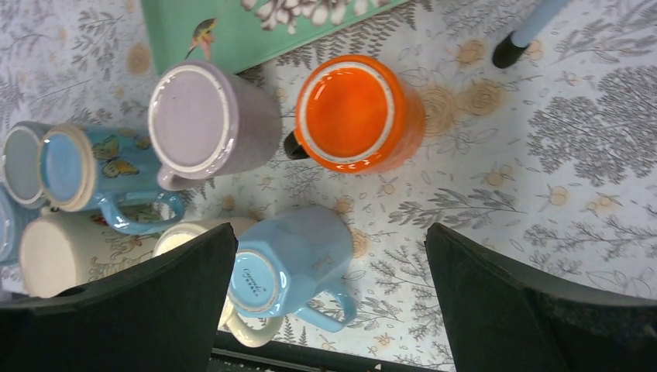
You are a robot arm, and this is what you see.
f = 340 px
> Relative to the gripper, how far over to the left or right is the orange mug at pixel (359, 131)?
Right: 2.0 cm
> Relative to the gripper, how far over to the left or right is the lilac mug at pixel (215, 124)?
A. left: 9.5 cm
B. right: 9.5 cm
A. left: 9.5 cm
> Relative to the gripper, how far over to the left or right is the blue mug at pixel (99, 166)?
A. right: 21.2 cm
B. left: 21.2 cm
B. left: 21.2 cm
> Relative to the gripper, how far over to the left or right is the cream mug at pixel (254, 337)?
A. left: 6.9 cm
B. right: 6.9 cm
A. left: 6.9 cm
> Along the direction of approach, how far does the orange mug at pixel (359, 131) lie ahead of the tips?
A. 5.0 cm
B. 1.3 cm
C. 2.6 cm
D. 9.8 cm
D. 9.8 cm
